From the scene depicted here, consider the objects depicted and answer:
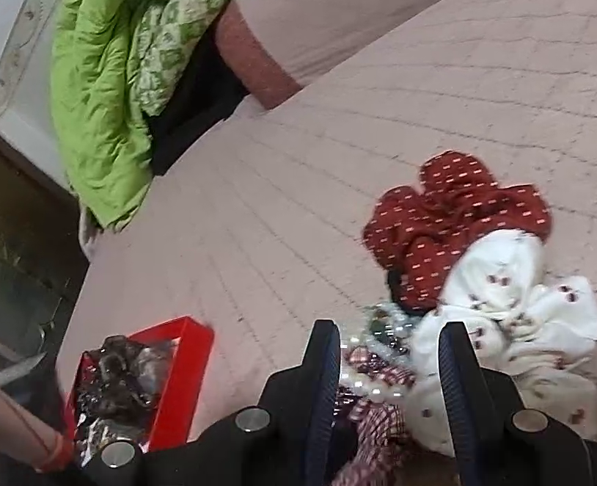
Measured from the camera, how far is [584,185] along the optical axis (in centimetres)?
19.1

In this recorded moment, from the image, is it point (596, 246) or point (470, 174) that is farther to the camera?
point (470, 174)

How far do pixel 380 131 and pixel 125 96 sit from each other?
601mm

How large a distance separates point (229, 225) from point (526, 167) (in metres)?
0.332

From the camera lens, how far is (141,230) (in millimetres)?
737

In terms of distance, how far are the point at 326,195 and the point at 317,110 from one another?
0.170 m

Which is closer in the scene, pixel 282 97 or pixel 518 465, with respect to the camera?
pixel 518 465

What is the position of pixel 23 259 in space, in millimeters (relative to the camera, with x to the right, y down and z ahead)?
(-805, 57, 1131)

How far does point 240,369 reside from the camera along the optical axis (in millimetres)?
322

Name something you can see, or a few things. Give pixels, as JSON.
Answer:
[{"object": "pearl necklace", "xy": [376, 383]}]

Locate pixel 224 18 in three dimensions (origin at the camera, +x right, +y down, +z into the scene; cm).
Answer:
(-12.5, -33.4, 62.2)

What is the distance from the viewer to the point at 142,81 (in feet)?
2.443

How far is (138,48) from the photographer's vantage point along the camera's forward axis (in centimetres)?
73.3

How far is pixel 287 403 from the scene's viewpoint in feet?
0.294

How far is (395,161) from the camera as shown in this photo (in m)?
0.328

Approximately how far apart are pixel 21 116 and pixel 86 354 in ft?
3.554

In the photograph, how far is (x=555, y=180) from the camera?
0.206 m

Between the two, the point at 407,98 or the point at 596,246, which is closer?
the point at 596,246
